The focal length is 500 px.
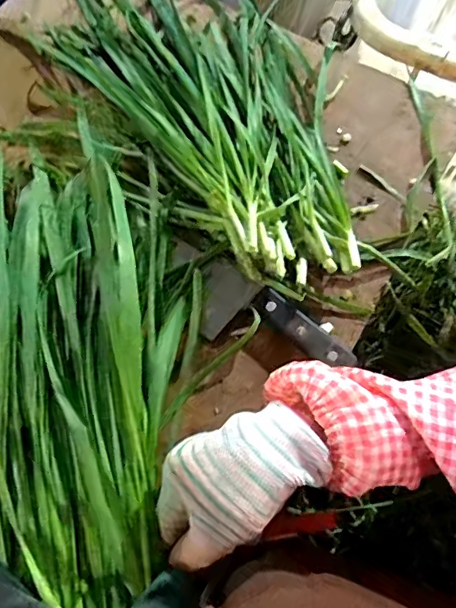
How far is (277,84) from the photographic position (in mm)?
499

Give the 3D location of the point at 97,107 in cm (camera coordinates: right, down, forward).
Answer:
(-12.8, -19.3, 49.4)

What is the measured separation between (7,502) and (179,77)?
392 mm

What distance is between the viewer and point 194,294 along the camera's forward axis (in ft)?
1.36

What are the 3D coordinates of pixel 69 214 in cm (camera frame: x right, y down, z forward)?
(-13.2, -7.4, 41.6)

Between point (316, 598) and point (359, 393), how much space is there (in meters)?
0.12

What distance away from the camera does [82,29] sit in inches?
21.41

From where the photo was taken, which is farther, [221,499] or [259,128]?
[259,128]

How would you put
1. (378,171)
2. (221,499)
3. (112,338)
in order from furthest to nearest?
(378,171)
(112,338)
(221,499)

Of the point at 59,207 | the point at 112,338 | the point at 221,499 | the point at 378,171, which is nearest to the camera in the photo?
the point at 221,499

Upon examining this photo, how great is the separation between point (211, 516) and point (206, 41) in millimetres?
452

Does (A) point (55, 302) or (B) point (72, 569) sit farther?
(A) point (55, 302)

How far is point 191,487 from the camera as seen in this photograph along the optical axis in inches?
11.57

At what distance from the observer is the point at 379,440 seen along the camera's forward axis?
0.29 meters

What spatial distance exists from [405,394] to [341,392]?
4.2 centimetres

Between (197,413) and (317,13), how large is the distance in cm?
76.4

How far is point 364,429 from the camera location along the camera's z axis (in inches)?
11.45

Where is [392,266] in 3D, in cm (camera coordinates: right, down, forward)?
(14.4, -3.3, 43.8)

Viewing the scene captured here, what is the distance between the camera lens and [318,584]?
293mm

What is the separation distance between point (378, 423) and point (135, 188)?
29.3cm

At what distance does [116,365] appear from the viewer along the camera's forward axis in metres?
0.37

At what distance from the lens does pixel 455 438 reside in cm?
29.8

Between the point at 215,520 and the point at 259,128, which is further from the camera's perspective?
the point at 259,128
